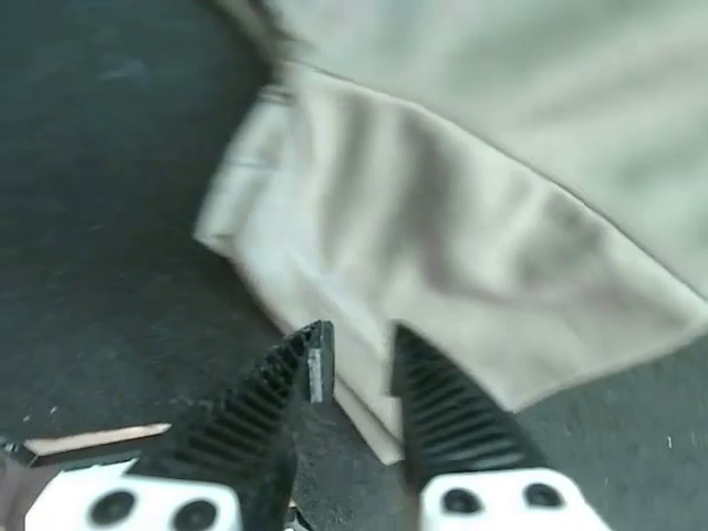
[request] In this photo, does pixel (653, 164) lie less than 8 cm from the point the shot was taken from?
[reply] No.
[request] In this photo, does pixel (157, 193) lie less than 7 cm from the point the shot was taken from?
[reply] No.
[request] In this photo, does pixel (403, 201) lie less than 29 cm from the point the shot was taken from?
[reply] Yes.
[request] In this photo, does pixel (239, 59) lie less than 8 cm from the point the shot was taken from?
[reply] No.
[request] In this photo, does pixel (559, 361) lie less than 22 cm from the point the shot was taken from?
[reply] Yes.
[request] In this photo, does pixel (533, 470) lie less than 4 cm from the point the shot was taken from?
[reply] No.
